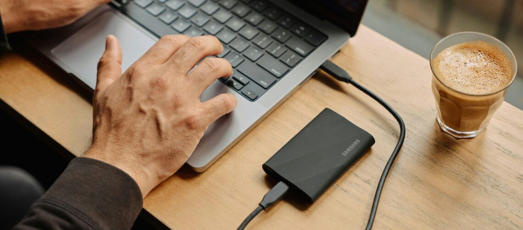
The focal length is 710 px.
**Length of the straight line joining point [269, 97] and the black portable ssd at [319, 154]? (Unit: m)**
0.077 meters

**Length of the straight line joining the glass of coffee at [470, 81] and point [30, 28]? (Unit: m)**
0.418 meters

**Length of the straight line joining point [91, 160] and point [130, 87]? (Unit: m)**
0.079 meters

**How far off is the black portable ssd at [319, 154] from whoever took this picture? (Unit: m)**
0.612 meters

**how much behind the glass of coffee at [470, 81] is point [30, 28]
(Unit: m)**
0.101 meters

**Where along the depth axis is point [91, 160], counting from the camera? (Unit: m)**
0.593 meters

**How much distance separates the camera from point [130, 87]? (Unit: m)**
0.634 meters

